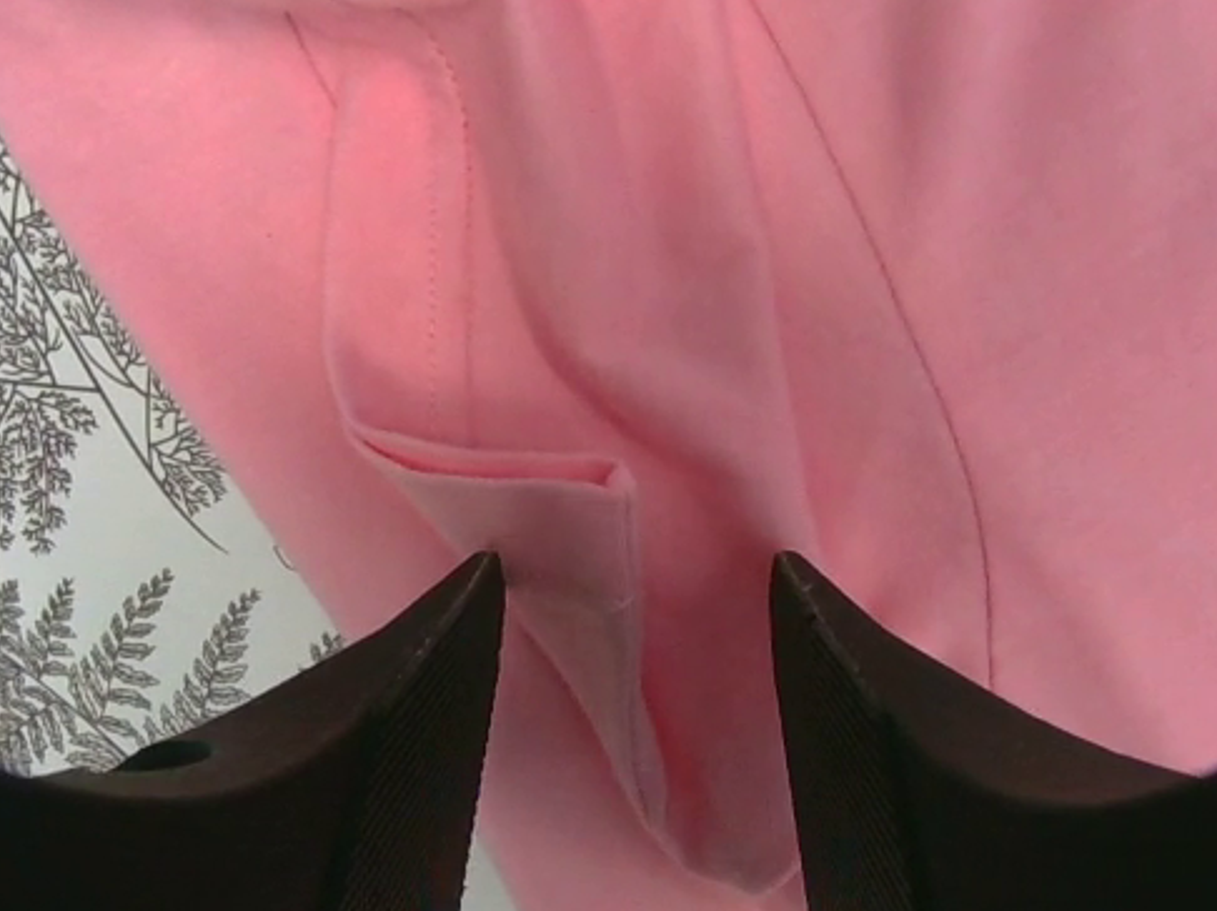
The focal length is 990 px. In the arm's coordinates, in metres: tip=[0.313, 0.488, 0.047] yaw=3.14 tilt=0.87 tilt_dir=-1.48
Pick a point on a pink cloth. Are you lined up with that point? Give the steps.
Pink cloth: at (637, 218)
Where the gripper would land if lowered straight down: (632, 575)
Gap right in the image ≈ 0.000 m
Gap up in the image ≈ 0.056 m
Image right, in the arm's axes = (cos(yaw), sin(yaw)) = (cos(3.14), sin(3.14)) = (-1.000, 0.002)
Image up, in the arm's axes = (-sin(yaw), cos(yaw)) = (-0.002, -1.000)
Move = gap right × image right + gap up × image up = 0.000 × (-1.000, 0.002) + 0.056 × (-0.002, -1.000) = (0.000, -0.056) m
Target = tip + move = (0.313, 0.488) + (0.000, -0.056) = (0.313, 0.432) m
Length of the move = √(0.000² + (-0.056)²) = 0.056 m
Lined up (within 0.02 m)? 0.056 ≥ 0.02, so no
